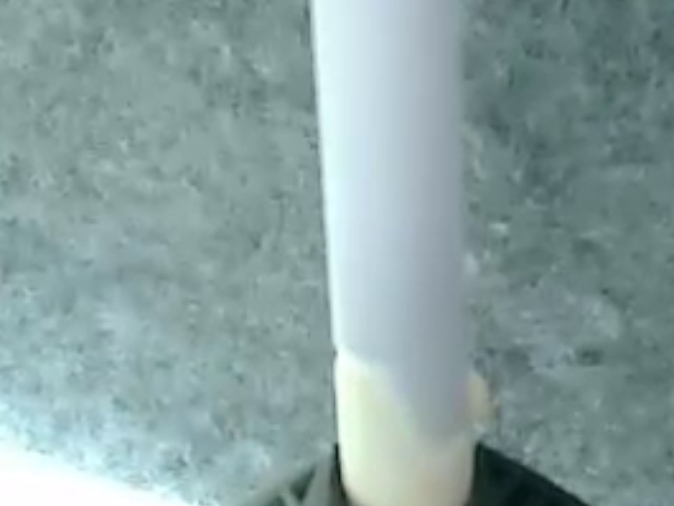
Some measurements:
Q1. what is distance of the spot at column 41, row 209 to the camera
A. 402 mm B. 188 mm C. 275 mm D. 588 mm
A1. C

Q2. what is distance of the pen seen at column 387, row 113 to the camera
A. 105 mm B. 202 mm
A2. A

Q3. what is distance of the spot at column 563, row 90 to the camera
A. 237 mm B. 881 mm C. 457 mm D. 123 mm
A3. A

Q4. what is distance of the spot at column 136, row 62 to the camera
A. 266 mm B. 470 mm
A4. A

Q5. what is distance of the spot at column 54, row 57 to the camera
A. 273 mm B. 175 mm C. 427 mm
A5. A

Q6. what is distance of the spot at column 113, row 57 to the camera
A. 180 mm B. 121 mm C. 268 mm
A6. C

